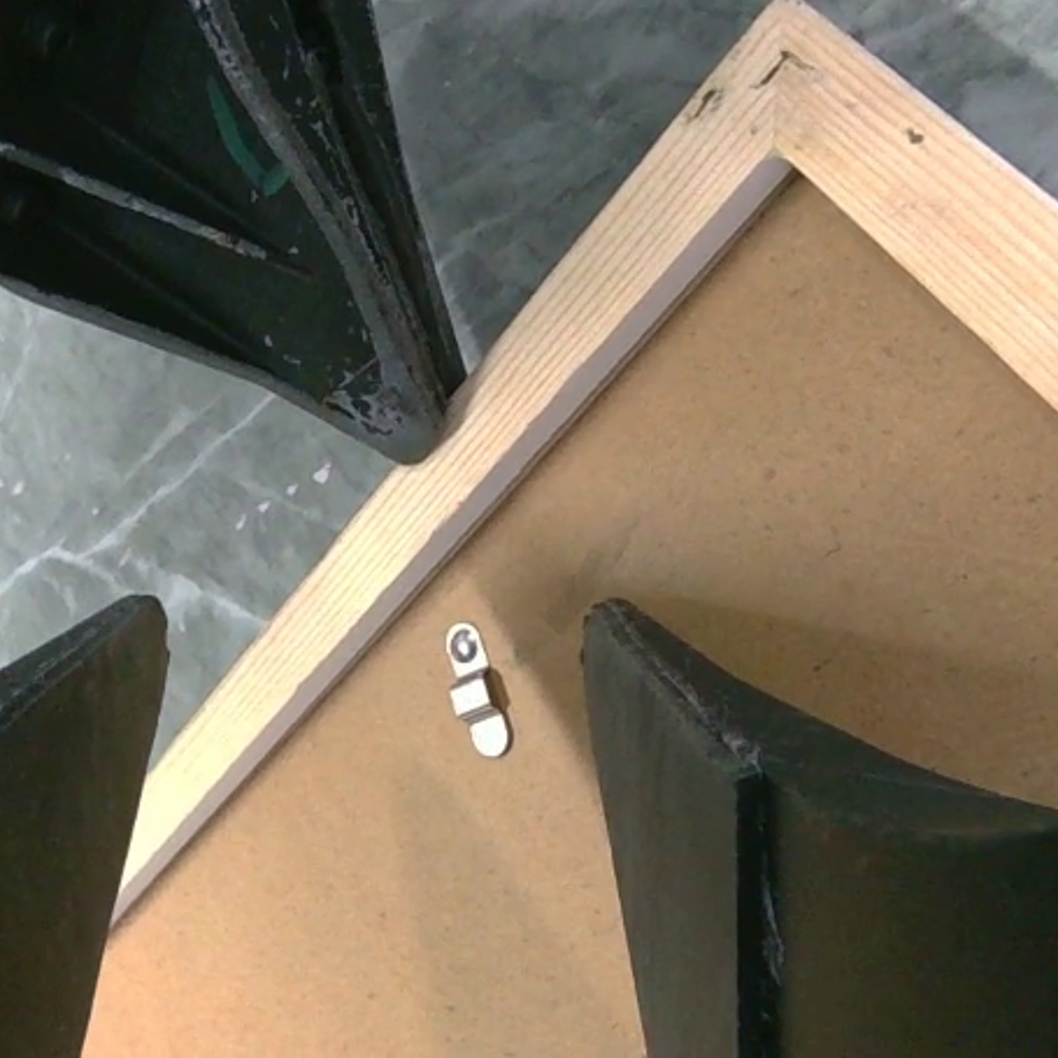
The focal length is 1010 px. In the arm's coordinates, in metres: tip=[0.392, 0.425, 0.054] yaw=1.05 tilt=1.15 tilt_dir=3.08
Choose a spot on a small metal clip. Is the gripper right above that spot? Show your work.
Small metal clip: at (473, 703)
Where the gripper would land: (499, 618)
Gap right in the picture ≈ -0.005 m
Gap up in the picture ≈ -0.015 m
Picture right, in the arm's axes = (cos(yaw), sin(yaw)) = (cos(1.05), sin(1.05)) = (0.498, 0.867)
Picture up, in the arm's axes = (-sin(yaw), cos(yaw)) = (-0.867, 0.498)
Move = gap right * picture right + gap up * picture up = -0.005 * (0.498, 0.867) + (-0.015) * (-0.867, 0.498) = (0.011, -0.012) m
Goal = tip + move = (0.392, 0.425) + (0.011, -0.012) = (0.403, 0.413) m
Length of the move = sqrt(0.011^2 + (-0.012)^2) = 0.016 m
Lined up (within 0.02 m)? 0.016 < 0.02, so yes
